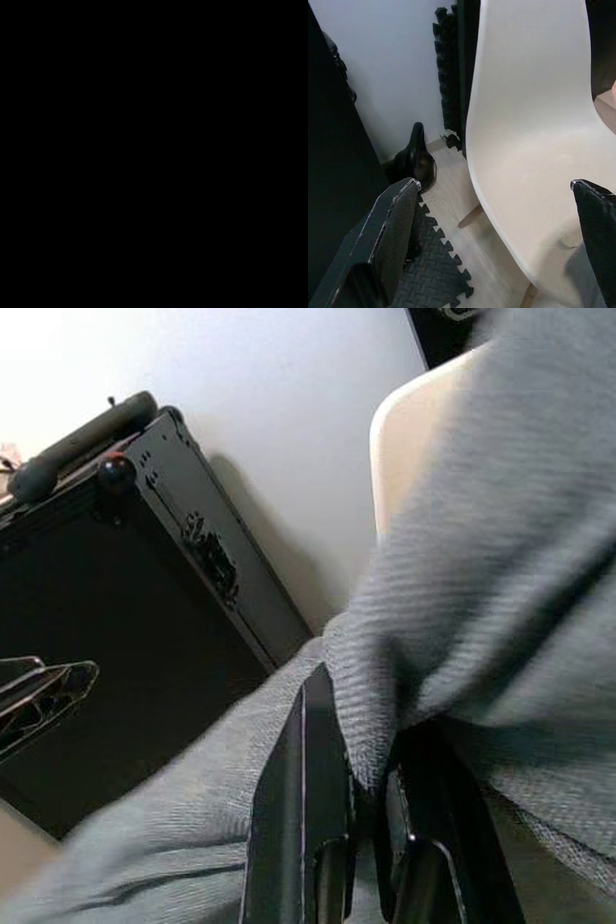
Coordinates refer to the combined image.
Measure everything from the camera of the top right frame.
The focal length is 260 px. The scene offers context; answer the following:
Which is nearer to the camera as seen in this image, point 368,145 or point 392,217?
point 392,217

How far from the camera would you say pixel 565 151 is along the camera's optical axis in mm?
606

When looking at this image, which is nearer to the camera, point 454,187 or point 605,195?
point 605,195

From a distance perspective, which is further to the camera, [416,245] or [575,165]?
[416,245]

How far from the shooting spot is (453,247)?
2.844 ft

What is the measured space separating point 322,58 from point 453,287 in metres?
0.715

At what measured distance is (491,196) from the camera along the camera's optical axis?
0.528 m

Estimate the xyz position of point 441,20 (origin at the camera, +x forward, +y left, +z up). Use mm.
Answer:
(738, 56, 376)

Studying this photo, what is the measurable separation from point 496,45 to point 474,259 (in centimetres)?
66.6

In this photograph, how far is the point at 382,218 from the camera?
3.14 inches

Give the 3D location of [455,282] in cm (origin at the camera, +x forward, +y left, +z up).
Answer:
(80.3, 2.0, -39.1)

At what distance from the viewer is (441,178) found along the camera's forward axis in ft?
3.370

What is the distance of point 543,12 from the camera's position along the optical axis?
1.490ft

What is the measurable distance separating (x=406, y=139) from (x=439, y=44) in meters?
0.384

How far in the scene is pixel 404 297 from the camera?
77.4 cm

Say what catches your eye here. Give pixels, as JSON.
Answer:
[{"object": "bare seat", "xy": [542, 160]}]

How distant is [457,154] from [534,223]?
0.637m

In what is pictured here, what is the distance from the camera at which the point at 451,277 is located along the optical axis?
81.1cm
